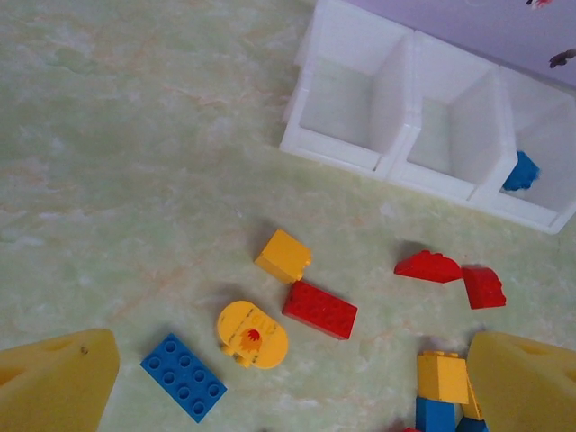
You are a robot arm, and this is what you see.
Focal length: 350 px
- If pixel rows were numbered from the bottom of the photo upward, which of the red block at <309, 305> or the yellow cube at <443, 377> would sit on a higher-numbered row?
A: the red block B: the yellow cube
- A
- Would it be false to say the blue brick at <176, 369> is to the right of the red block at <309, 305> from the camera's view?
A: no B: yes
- B
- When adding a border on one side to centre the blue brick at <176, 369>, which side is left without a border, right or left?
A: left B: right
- B
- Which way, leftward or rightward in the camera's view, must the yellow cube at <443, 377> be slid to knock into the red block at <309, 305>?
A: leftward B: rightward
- A
